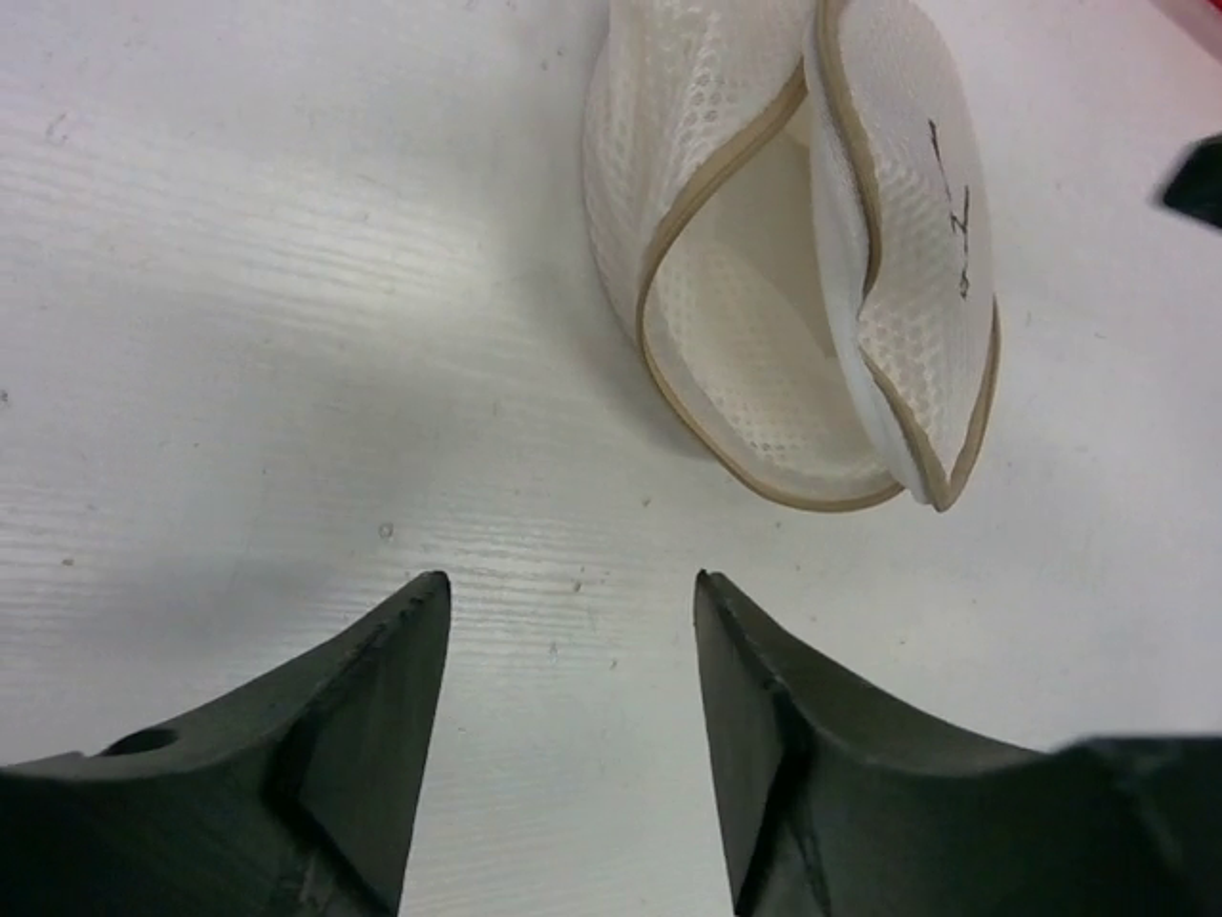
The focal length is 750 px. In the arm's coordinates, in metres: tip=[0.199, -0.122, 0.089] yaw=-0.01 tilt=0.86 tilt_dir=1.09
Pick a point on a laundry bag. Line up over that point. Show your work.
Laundry bag: pixel (787, 205)
Going straight down, the gripper lands at: (461, 522)
Gap right in the picture ≈ 0.120 m
Gap up in the picture ≈ 0.104 m
Picture right, in the arm's axes = (cos(yaw), sin(yaw)) = (cos(-0.01), sin(-0.01)) = (1.000, -0.010)
Picture up, in the arm's axes = (-sin(yaw), cos(yaw)) = (0.010, 1.000)
Move = gap right × picture right + gap up × picture up = 0.120 × (1.000, -0.010) + 0.104 × (0.010, 1.000) = (0.121, 0.103) m
Goal = tip + move = (0.199, -0.122) + (0.121, 0.103) = (0.320, -0.019) m
Length of the move = √(0.121² + 0.103²) = 0.159 m
Lined up before the move (within 0.02 m)? 0.159 ≥ 0.02, so no
